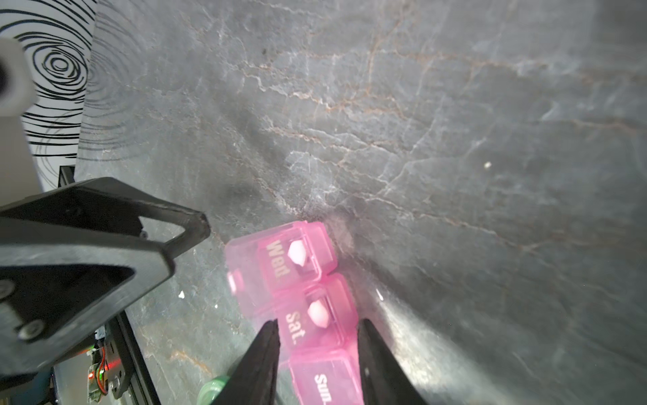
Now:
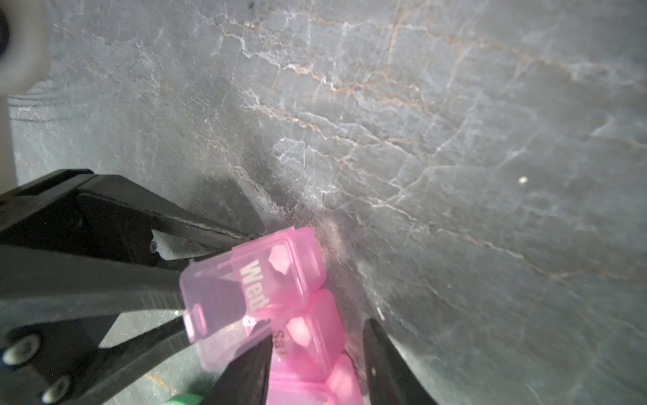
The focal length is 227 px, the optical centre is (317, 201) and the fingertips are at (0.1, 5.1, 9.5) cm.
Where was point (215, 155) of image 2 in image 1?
[242, 170]
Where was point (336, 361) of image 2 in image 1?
[349, 334]
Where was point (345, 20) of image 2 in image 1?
[333, 52]
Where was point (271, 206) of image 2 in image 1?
[286, 208]
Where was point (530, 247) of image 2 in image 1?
[501, 224]
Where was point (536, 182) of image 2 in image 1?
[499, 165]
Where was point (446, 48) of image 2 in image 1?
[413, 63]
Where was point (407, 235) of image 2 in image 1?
[396, 222]
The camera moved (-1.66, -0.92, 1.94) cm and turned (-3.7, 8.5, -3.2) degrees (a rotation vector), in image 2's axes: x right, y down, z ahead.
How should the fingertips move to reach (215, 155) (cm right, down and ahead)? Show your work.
Same point in image 1: (242, 170)
Lens distortion: small
Corrected for the turn = (242, 170) rotated by (3.7, -8.5, 3.2) degrees = (204, 147)
Shift in x = 204 - 215 = -11 px
Pixels from centre = 204 - 317 = -113 px
Depth = (focal length * move right - pixels from centre * move ahead) / shift = (227 * (-1.66) - (-113) * 1.94) / (-11) = (-376.82 - (-219.22)) / (-11) = -157.6 / (-11) = 14.3 cm
Right of the camera = (x - centre x) * depth / focal length = (215 - 317) * 14.3 / 227 = -6.4 cm
Down from the camera = (y - centre y) * depth / focal length = (155 - 201) * 14.3 / 227 = -2.9 cm
From the fingertips = (right, down, depth) - fingertips = (-6.4, -2.9, 14.3) - (0.1, 5.1, 9.5) = (-6.5, -8.0, 4.8) cm
If I closed now, would that point be between the fingertips? no
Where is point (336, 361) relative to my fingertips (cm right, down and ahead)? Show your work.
Same point in image 1: (349, 334)
Lens distortion: small
Corrected for the turn = (349, 334) rotated by (3.7, -8.5, 3.2) degrees = (308, 315)
Shift in y = 315 - 361 = -46 px
Pixels from centre = 315 - 201 = 114 px
Depth = (focal length * move down - pixels from centre * move ahead) / shift = (227 * (-0.92) - 114 * 1.94) / (-46) = (-208.84 - 221.16) / (-46) = -430 / (-46) = 9.3 cm
Right of the camera ≈ 0.8 cm
Down from the camera ≈ 6.2 cm
From the fingertips = (right, down, depth) - fingertips = (0.8, 6.2, 9.3) - (0.1, 5.1, 9.5) = (0.7, 1.1, -0.2) cm
If I closed now, would that point be between the fingertips? yes
